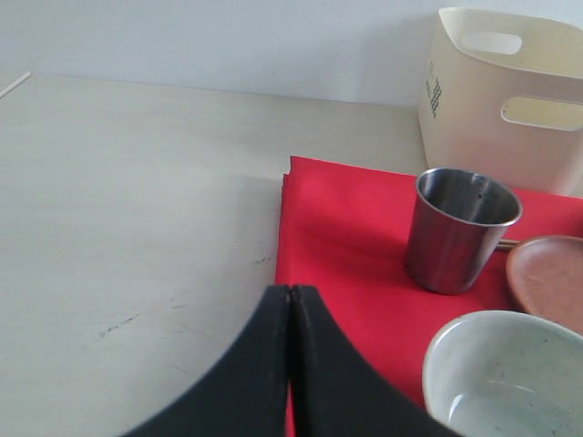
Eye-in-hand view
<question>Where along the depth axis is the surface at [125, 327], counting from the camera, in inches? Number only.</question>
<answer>12.8</answer>
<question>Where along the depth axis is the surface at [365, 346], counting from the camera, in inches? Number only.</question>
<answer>12.5</answer>
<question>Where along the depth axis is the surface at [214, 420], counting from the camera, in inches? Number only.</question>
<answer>2.4</answer>
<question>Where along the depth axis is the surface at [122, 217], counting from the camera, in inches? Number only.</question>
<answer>16.6</answer>
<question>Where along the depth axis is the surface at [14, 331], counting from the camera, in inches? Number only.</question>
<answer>12.4</answer>
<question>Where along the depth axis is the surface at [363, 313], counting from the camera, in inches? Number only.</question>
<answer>13.4</answer>
